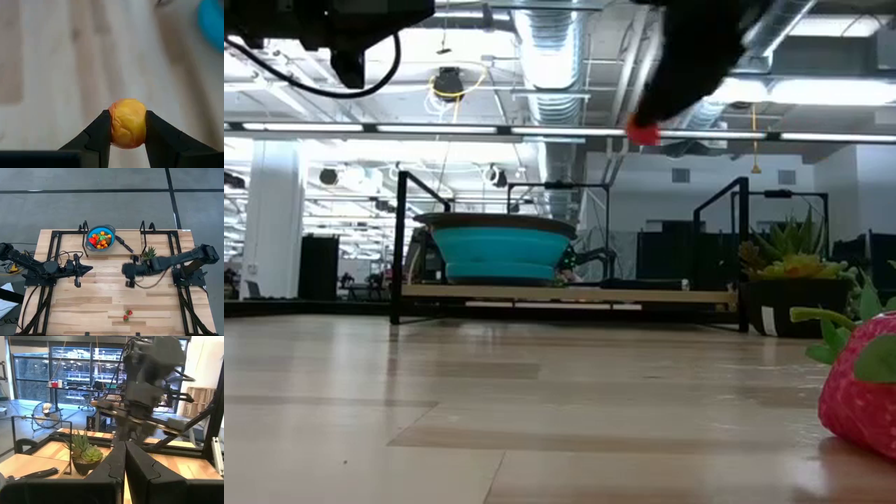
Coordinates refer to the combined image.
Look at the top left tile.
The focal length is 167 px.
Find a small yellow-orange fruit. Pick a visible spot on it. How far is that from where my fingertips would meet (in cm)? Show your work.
Where the fingertips would meet: pixel (127, 117), depth ~ 10.9 cm
Small yellow-orange fruit: pixel (127, 123), depth ~ 9.1 cm
Ahead = object depth - fingertip depth = 9.1 - 10.9 = -1.8 cm
Right of the fingertips ~ -0.2 cm
Down from the fingertips ~ 0.0 cm
Distance = sqrt(ahead**2 + right**2 + down**2) = sqrt((-1.8)**2 + (-0.2)**2 + 0.0**2) = 1.8 cm
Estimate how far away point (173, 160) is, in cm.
6.2
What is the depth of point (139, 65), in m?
0.31
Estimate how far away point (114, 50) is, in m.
0.32
